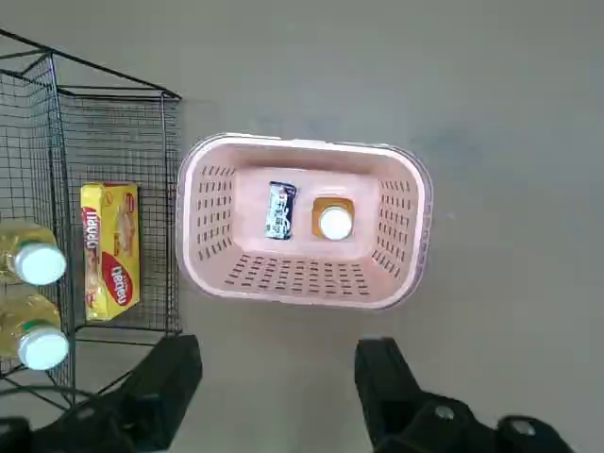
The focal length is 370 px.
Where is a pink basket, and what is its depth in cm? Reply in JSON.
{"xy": [302, 283], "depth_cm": 50.2}
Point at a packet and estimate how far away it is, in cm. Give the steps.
Position in the image: (278, 209)
Edges: (277, 239), (283, 182)
Span in pixels = √((283 − 277)² + (239 − 182)²) = 57 px
True span ≈ 9.1 cm
Distance = focal length × true span / span in pixels = 370 × 9.1 / 57 = 59.1 cm
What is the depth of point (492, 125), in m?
0.571
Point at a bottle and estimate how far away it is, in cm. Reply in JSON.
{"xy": [334, 223], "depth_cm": 43.6}
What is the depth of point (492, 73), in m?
0.560
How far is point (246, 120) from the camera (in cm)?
58.3
